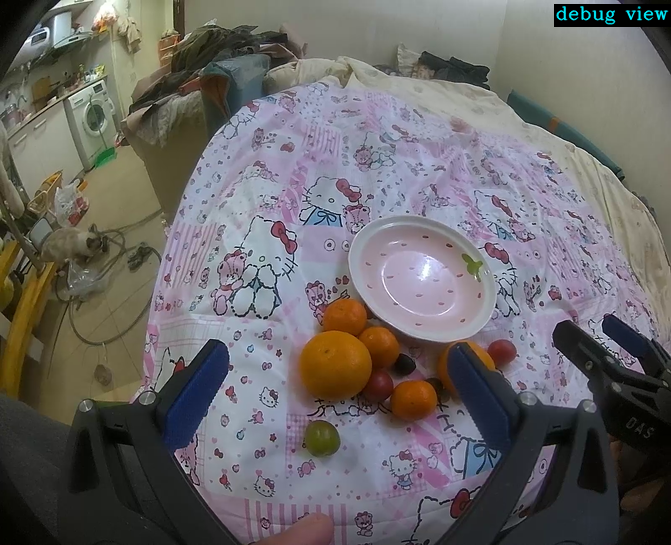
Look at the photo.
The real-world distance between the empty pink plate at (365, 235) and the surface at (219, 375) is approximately 27 cm.
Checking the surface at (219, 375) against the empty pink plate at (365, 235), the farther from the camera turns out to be the empty pink plate at (365, 235).
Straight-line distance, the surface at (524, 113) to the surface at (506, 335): 147 cm.
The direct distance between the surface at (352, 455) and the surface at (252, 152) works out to 48 cm.
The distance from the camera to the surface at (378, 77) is 78 cm.
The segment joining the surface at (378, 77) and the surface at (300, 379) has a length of 102 cm.
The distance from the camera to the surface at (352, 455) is 18 cm.
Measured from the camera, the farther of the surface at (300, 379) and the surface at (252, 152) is the surface at (252, 152).
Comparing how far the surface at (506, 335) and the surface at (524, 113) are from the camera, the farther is the surface at (524, 113).
